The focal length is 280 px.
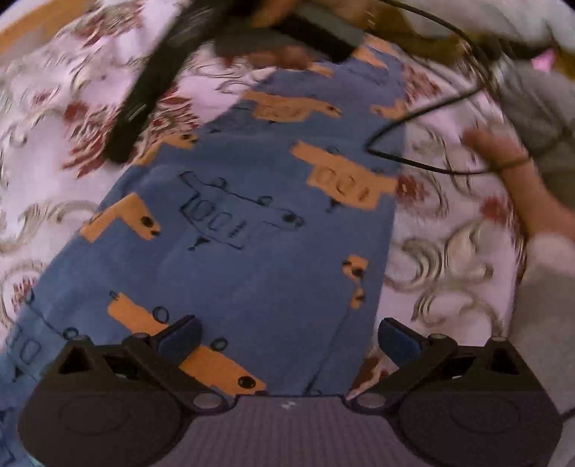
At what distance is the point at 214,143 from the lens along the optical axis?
0.215 meters

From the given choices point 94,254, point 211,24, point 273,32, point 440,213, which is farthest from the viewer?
point 440,213

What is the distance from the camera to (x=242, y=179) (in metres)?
0.199

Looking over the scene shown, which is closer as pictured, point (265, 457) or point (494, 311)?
point (265, 457)

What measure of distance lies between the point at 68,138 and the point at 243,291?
0.286 metres

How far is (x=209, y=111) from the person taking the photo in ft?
0.846

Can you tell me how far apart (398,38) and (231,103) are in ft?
0.958

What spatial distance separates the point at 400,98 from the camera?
27.8 cm

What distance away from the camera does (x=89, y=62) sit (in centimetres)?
26.1

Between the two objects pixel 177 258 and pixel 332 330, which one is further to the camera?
pixel 177 258

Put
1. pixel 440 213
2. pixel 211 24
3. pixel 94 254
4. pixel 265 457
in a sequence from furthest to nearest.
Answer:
pixel 440 213 > pixel 94 254 > pixel 211 24 > pixel 265 457

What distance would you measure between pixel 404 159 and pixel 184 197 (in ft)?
0.597

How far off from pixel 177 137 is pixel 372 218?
0.540 ft

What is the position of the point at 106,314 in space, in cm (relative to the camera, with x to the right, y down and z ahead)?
(-10.4, 4.4, 12.9)

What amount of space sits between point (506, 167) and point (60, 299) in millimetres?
397

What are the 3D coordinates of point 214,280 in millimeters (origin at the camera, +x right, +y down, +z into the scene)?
(-42, 27, 154)

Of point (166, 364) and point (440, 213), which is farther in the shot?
point (440, 213)

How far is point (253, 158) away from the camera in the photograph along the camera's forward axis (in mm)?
211

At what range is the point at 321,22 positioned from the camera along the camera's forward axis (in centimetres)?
16.4

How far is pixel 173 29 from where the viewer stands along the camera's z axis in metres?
0.106

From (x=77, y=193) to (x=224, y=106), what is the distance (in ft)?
0.551

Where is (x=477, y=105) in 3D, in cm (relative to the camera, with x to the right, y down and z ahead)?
(24.9, -17.4, 27.5)

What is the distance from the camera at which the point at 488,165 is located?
0.771 ft
